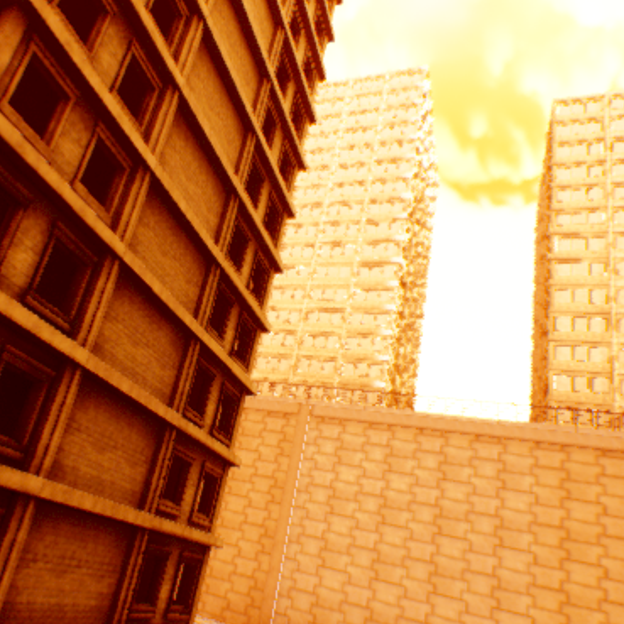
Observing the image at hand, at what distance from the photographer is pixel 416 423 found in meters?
44.6

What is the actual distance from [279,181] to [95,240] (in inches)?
495

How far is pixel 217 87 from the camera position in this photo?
759 inches

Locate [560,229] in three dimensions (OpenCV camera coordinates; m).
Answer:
(24.62, -8.22, 60.53)

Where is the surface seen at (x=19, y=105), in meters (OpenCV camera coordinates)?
(-7.57, -5.33, 13.24)

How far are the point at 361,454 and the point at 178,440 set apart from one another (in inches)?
1164

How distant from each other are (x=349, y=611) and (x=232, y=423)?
85.2 ft

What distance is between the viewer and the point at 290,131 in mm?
25423

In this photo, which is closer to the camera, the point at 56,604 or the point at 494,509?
the point at 56,604

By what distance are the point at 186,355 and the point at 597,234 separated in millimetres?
53432

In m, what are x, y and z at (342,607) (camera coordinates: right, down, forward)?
(2.05, 21.82, 39.51)

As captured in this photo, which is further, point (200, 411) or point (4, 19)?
point (200, 411)

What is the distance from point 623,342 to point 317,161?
1615 inches

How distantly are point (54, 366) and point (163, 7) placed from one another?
40.4 feet

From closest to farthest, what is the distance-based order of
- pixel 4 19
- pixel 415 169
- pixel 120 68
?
pixel 4 19, pixel 120 68, pixel 415 169

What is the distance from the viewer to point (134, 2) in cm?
1395

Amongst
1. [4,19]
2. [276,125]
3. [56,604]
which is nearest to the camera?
[4,19]

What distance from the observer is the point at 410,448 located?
4399 centimetres

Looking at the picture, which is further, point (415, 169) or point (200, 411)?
point (415, 169)

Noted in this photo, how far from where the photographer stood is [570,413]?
51676 mm

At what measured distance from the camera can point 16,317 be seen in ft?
33.7

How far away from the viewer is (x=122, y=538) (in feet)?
47.3

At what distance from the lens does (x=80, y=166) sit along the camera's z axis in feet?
41.2
